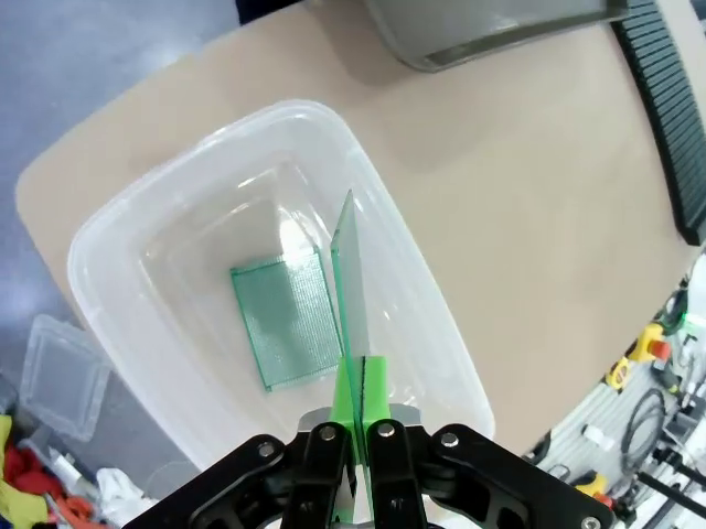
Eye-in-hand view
Would you say the spot at pixel (x=268, y=453) lies more than 20 centimeters from where the camera is? Yes or no?
No.
How far away from the viewer does the spot at pixel (x=211, y=280) sit?
33.5 centimeters.
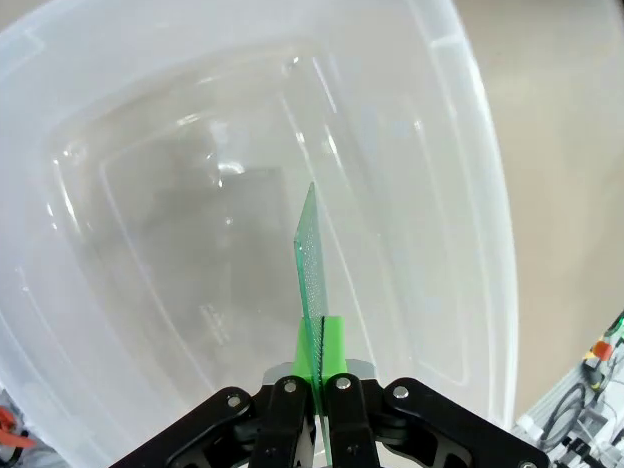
Would you say the spot at pixel (x=381, y=207) lies more than 50 centimeters from where the camera is? Yes or no?
No.
How far away from the viewer does the spot at pixel (x=503, y=249) sit?
15.2 centimeters.
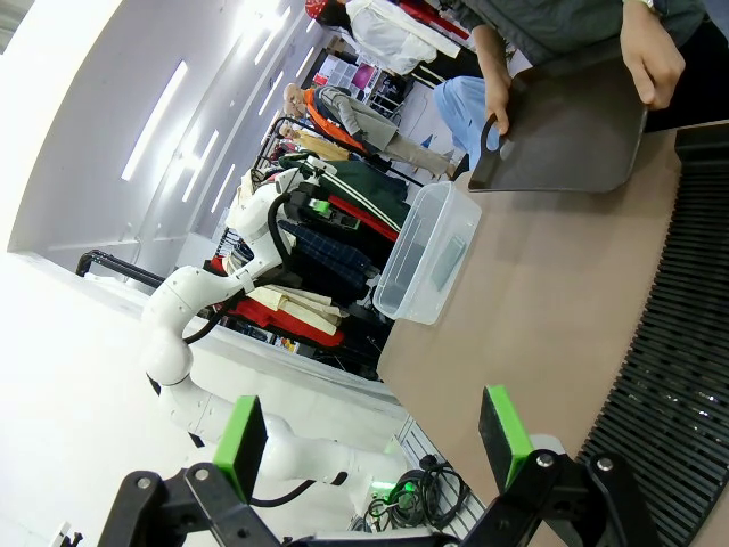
Would you say the rack @ (x=684, y=376) lies more than 77 centimeters from where the camera is? Yes or no?
No.
How far away from the viewer does the spot at pixel (x=455, y=193) sit?
83.7 centimeters.
